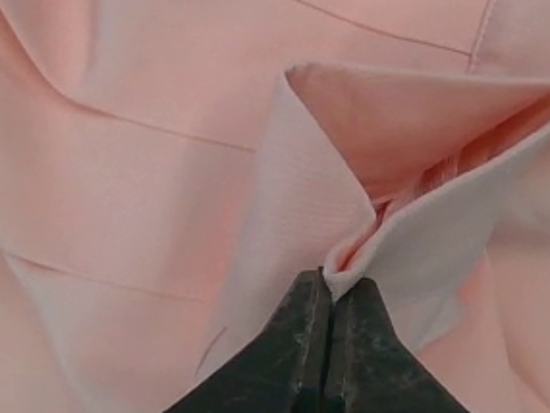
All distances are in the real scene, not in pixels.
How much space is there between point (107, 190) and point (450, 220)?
0.397 feet

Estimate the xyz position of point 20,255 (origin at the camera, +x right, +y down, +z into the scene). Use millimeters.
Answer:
(-75, 15, 235)

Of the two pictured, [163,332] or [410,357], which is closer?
[410,357]

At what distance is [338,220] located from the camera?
15.1 centimetres

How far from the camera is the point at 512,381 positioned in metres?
0.235

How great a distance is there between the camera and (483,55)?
222 millimetres

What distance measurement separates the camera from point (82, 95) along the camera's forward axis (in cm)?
23.8

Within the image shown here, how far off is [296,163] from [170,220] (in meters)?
0.091

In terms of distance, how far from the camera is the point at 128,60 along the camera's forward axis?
0.239 metres

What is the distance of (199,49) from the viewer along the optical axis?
0.238m

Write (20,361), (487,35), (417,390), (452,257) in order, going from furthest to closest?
(20,361)
(487,35)
(452,257)
(417,390)

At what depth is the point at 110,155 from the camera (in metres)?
0.241

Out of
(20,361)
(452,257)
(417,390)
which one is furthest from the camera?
(20,361)

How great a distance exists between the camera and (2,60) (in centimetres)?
23.7

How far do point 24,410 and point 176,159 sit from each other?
98mm

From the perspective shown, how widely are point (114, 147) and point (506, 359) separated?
14.0 cm

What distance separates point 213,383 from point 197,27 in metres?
0.165

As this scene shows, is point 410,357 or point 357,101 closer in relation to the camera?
point 410,357

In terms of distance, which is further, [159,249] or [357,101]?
[159,249]

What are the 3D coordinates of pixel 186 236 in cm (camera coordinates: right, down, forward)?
(-2.7, 0.9, 24.0)

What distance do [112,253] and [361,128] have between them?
0.100 metres

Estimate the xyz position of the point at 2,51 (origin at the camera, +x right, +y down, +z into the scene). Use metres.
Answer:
(-0.081, -0.047, 0.237)

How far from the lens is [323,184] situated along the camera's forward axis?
154 millimetres
